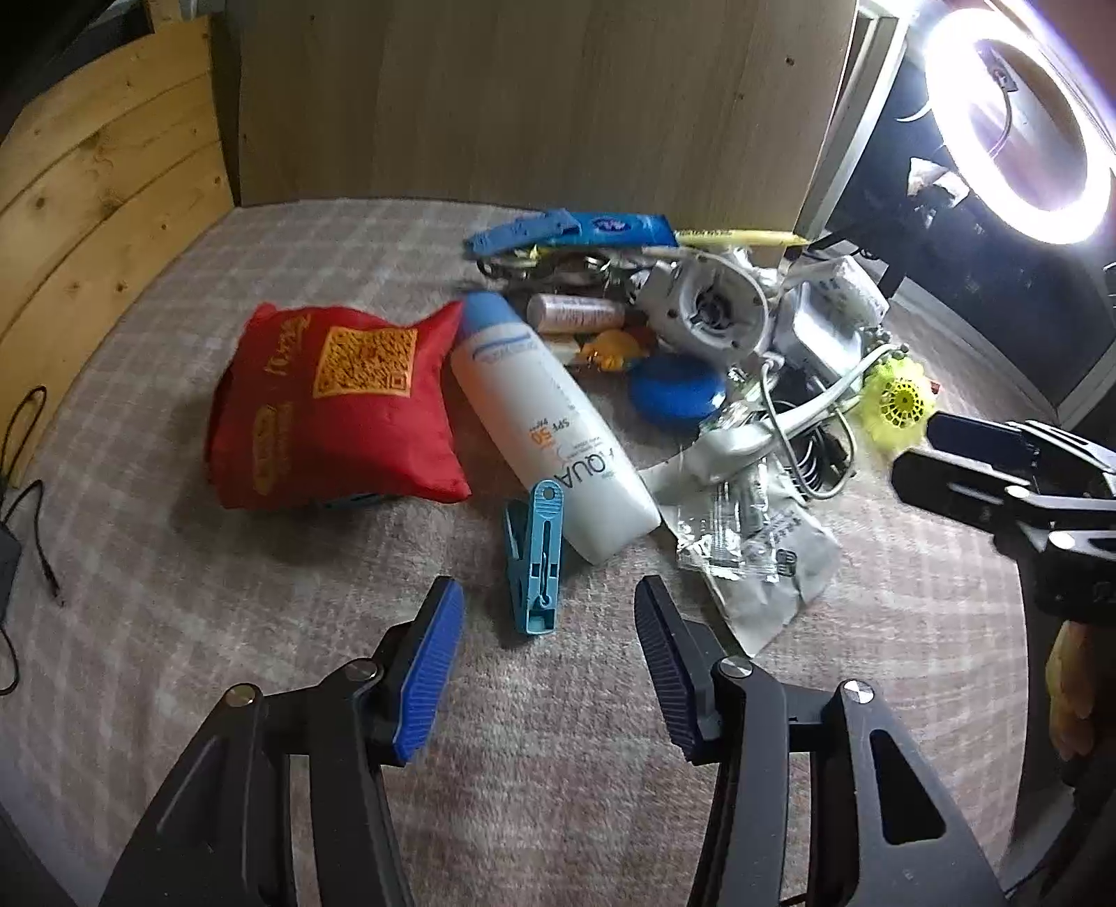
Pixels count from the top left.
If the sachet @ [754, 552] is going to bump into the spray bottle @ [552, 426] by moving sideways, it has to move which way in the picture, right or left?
Left

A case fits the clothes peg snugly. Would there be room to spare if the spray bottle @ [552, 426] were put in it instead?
No

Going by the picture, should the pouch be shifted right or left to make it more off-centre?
Left

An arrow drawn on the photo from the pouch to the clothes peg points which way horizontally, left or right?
Right

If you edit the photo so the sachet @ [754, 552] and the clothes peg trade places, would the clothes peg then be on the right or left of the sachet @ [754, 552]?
Right

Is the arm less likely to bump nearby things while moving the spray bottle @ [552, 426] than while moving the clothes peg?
No

